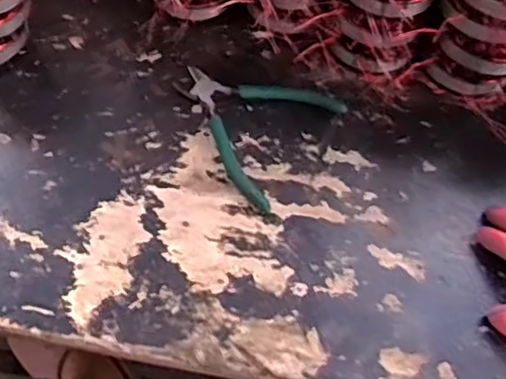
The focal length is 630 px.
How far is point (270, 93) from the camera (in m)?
0.559
